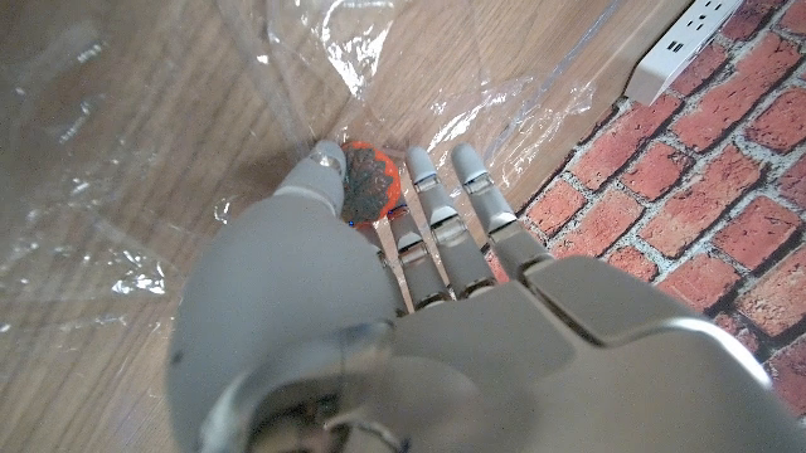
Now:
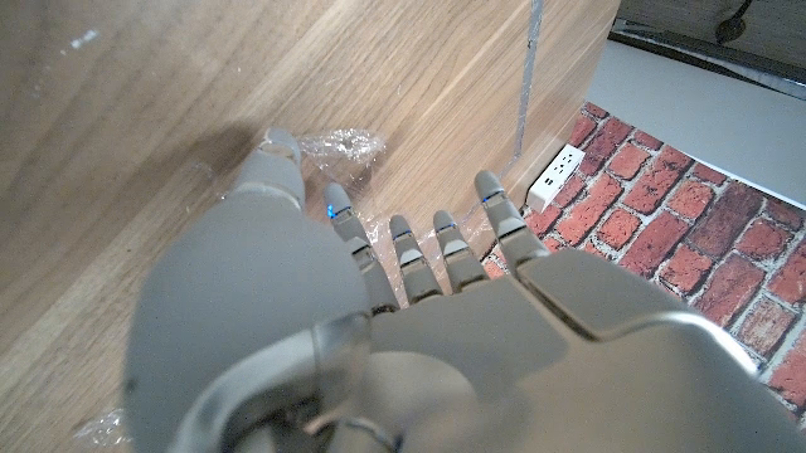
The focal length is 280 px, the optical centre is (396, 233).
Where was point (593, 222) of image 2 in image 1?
[741, 113]
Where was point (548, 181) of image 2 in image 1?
[674, 47]
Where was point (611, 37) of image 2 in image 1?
out of view
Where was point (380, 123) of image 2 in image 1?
out of view
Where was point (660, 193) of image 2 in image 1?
out of view
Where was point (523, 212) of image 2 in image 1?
[617, 109]
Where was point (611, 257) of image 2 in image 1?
[770, 166]
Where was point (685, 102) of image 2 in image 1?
out of view
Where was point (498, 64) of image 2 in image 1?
out of view
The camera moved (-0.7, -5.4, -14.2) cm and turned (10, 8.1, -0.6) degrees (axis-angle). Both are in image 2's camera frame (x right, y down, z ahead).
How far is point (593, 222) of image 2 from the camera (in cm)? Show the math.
Same point in image 1: (741, 113)
Lens distortion: small, but non-square pixels can throw off triangulation
Depth by eye ≈ 65.1 cm
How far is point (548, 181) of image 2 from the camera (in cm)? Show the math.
Same point in image 1: (674, 47)
Lens distortion: small, but non-square pixels can throw off triangulation
Depth by eye ≈ 62.3 cm
